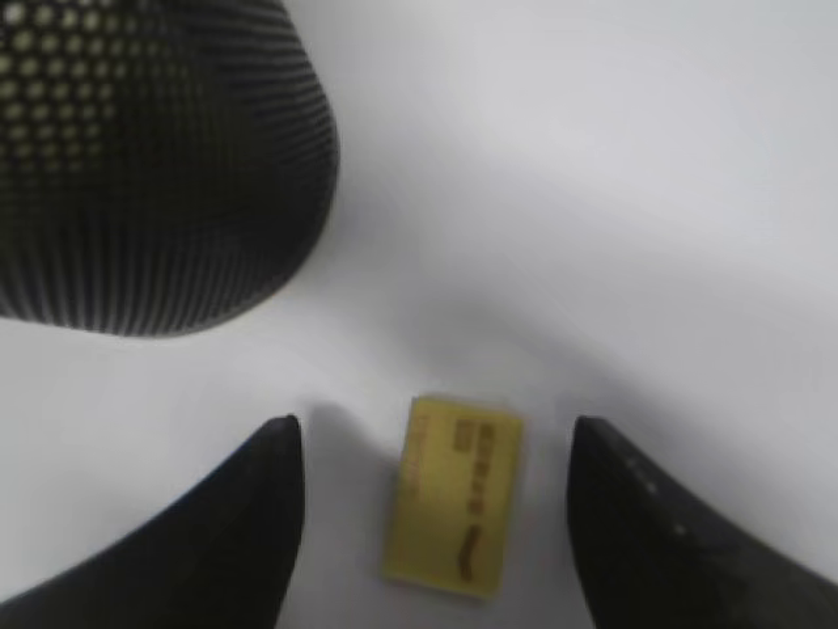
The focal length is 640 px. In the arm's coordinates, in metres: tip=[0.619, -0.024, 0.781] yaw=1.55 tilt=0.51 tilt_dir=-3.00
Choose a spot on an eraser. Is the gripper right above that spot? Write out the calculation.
Eraser: at (455, 495)
Spot straight below the gripper: (431, 461)
Gap right in the image ~ 0.004 m
Gap up in the image ~ -0.006 m
Image right, in the arm's axes = (cos(yaw), sin(yaw)) = (cos(1.55), sin(1.55)) = (0.021, 1.000)
Image up, in the arm's axes = (-sin(yaw), cos(yaw)) = (-1.000, 0.021)
Move = gap right * image right + gap up * image up = 0.004 * (0.021, 1.000) + (-0.006) * (-1.000, 0.021) = (0.006, 0.004) m
New position = tip + move = (0.619, -0.024) + (0.006, 0.004) = (0.625, -0.020) m
Length of the move = sqrt(0.006**2 + 0.004**2) = 0.007 m
Lined up (within 0.02 m)? 0.007 < 0.02, so yes
